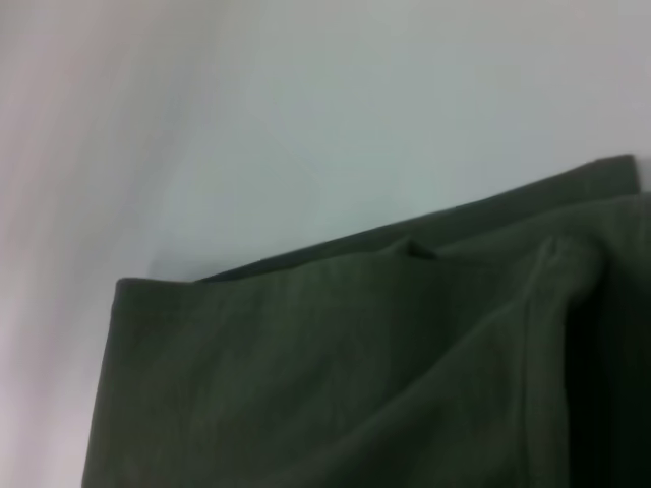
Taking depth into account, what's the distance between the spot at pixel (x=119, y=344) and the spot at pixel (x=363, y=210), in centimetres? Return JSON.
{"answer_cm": 14.7}
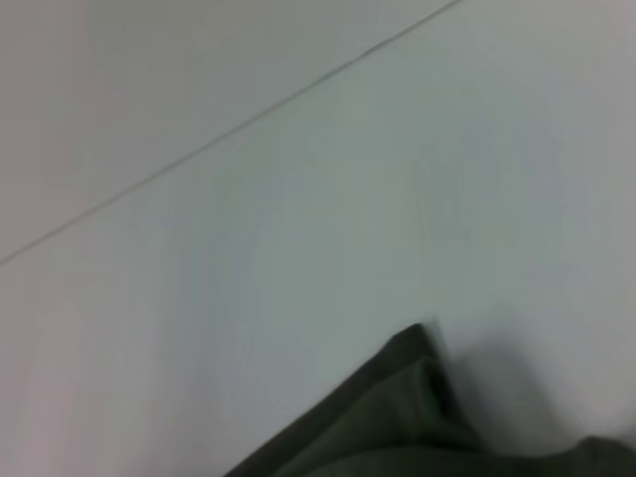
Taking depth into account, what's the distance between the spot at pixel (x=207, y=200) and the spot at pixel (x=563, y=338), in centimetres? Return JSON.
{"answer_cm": 24.8}
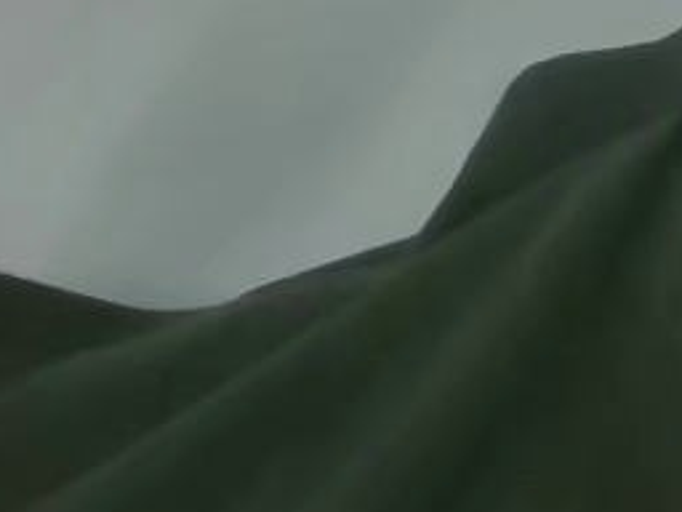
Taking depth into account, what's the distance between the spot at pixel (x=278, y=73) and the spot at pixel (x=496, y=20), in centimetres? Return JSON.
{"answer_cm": 7.9}
